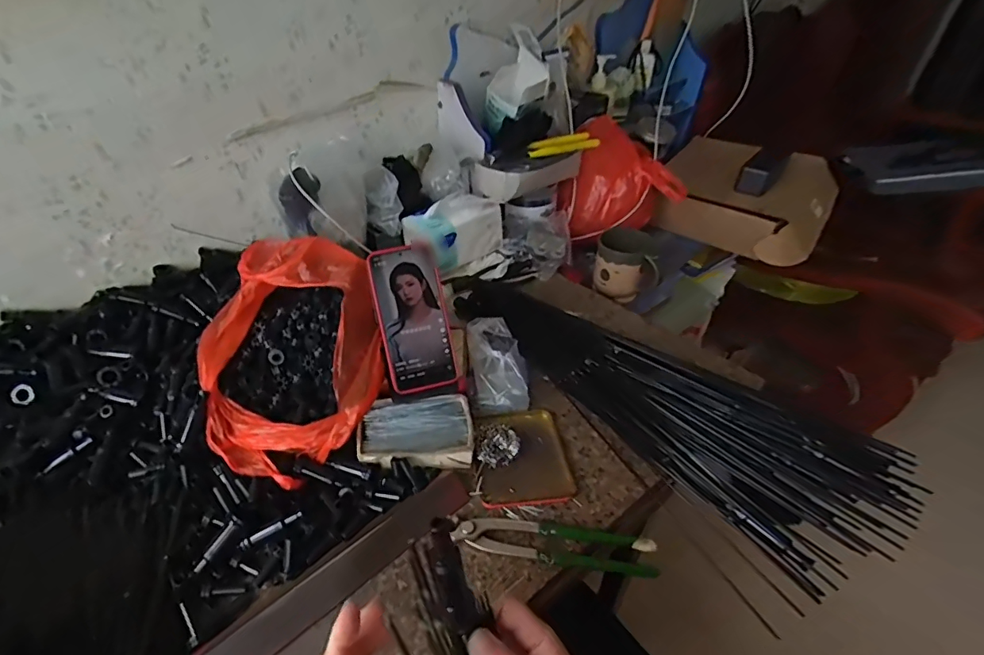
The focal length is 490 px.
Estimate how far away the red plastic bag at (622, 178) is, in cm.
91.8
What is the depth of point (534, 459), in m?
0.549
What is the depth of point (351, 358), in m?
0.509
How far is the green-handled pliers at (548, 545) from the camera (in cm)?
47.6
